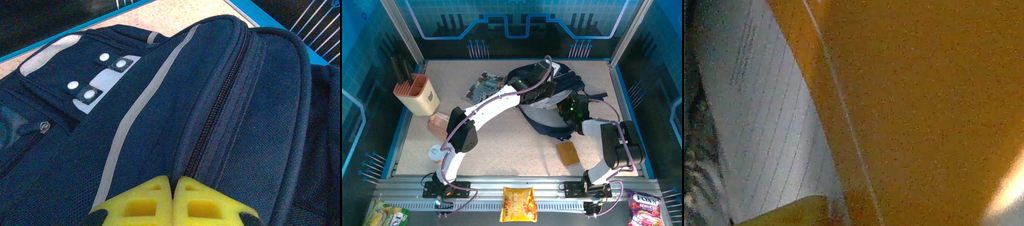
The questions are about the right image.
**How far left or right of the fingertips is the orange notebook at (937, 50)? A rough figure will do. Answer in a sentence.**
The lateral move that lines the hand up with the orange notebook at (937, 50) is 1cm to the right.

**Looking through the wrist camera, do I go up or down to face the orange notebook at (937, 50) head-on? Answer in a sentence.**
In this camera frame, the fingers aim at the orange notebook at (937, 50) once they move up.

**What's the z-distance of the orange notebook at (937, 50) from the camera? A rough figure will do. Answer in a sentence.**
The range from the camera to the orange notebook at (937, 50) is 5cm.

